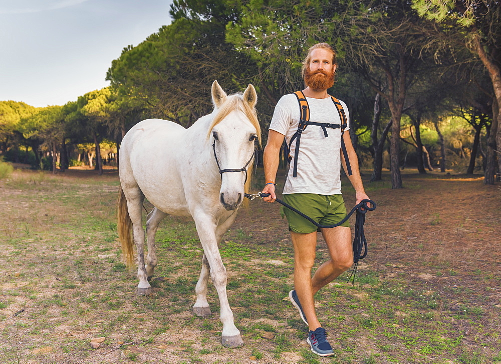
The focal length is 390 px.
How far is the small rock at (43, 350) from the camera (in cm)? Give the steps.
Opposite edges: (32, 351), (52, 348)
Real size ≈ 15.7 cm
Size in the image = √((52 − 32)² + (351 − 348)²) = 20 px
Distance = focal length × real size / size in the image = 390 × 15.7 / 20 = 306.1 cm
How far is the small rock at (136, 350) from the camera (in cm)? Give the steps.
Opposite edges: (128, 349), (143, 351)
Real size ≈ 11.5 cm
Size in the image = √((143 − 128)² + (351 − 349)²) = 15 px
Distance = focal length × real size / size in the image = 390 × 11.5 / 15 = 299.0 cm
